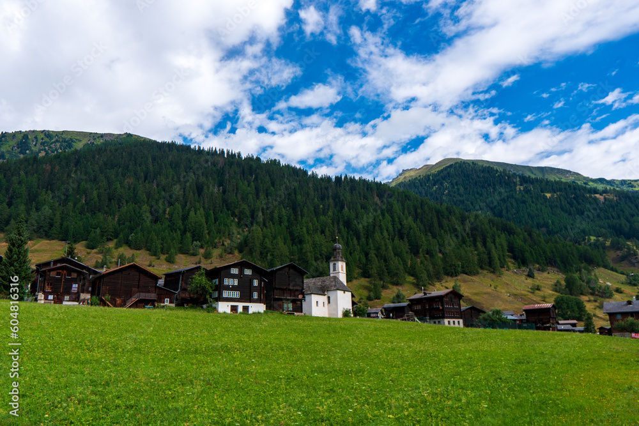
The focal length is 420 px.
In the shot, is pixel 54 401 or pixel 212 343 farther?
pixel 212 343

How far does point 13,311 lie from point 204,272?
34592 mm

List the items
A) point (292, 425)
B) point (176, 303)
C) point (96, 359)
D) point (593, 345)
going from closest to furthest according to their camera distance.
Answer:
point (292, 425) < point (96, 359) < point (593, 345) < point (176, 303)

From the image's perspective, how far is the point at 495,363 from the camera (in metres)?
29.1

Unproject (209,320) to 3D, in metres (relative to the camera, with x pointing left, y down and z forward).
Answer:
(12.31, 12.06, 46.66)

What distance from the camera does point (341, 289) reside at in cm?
7906

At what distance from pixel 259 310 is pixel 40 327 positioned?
144 feet

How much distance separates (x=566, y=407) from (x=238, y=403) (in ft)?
49.3

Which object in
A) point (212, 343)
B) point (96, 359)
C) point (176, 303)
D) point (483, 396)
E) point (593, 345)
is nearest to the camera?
point (483, 396)

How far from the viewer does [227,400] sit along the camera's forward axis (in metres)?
20.2

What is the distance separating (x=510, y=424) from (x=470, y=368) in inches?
418

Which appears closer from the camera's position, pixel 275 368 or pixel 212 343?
pixel 275 368

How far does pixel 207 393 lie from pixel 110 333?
15.7 meters

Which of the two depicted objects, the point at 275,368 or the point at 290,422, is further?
the point at 275,368

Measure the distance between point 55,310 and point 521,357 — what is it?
42.7 metres

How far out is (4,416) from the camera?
16281 mm

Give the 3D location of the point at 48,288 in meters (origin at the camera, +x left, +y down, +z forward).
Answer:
(44.93, 12.52, 68.94)

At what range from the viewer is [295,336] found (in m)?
39.6

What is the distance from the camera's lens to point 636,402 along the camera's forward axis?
18.8 m

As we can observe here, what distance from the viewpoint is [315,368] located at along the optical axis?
27297mm

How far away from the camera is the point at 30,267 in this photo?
63000 mm

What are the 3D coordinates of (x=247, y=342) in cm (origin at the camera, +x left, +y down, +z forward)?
(596, 1076, 3444)

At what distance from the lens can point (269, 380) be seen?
78.3 feet
